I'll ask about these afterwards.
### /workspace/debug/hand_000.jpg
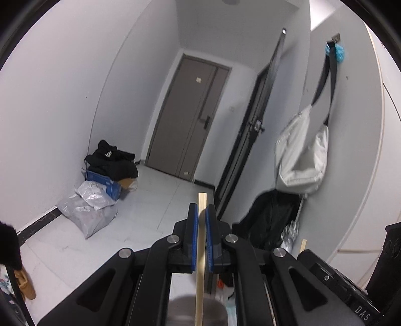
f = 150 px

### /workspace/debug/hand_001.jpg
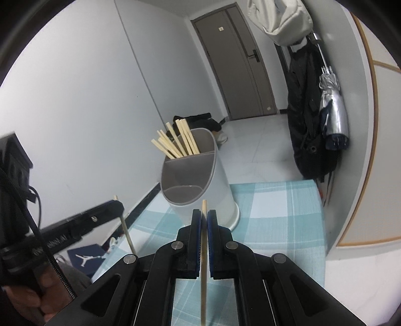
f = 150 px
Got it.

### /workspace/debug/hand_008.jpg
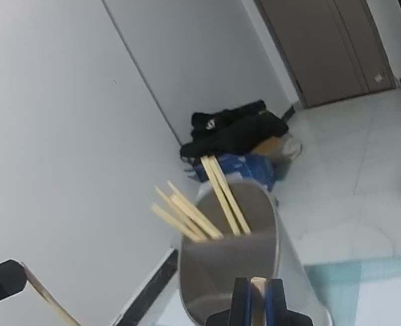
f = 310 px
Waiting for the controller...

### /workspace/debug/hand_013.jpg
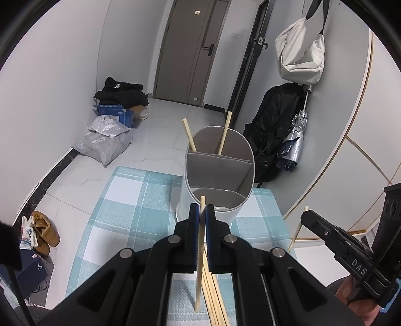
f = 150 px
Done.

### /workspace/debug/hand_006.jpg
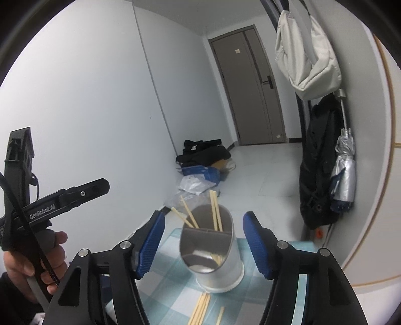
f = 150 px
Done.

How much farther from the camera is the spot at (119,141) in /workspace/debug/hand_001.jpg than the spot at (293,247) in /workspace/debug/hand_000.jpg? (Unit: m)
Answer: 0.608 metres
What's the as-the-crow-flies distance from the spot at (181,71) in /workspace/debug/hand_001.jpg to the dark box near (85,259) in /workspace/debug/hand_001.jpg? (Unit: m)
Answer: 2.128 metres
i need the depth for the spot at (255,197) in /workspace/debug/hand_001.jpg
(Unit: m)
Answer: 0.328 metres
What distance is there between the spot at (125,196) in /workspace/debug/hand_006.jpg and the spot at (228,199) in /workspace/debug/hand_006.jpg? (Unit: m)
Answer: 0.851 metres
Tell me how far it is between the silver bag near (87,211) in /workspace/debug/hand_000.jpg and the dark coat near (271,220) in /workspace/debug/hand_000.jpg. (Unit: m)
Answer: 1.076 metres
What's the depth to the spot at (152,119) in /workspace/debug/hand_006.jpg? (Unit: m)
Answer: 1.250 metres
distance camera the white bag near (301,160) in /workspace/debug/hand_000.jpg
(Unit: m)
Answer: 0.451 metres
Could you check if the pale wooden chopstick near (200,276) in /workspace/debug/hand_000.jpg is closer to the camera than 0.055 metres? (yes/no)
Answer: no
